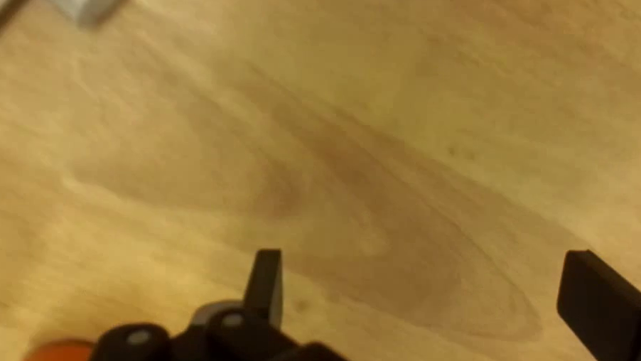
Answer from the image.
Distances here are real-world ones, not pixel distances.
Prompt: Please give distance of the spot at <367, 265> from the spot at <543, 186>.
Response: 3.6 inches.

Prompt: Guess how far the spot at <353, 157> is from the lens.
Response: 9.2 inches.

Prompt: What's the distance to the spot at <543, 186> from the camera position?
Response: 9.8 inches.

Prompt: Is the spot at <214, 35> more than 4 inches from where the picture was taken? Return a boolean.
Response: True

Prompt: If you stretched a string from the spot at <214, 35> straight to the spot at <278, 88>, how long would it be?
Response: 1.3 inches.

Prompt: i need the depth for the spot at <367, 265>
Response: 9.7 inches.

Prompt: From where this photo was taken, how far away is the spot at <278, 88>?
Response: 8.7 inches.

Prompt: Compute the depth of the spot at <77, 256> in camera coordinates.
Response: 8.9 inches.

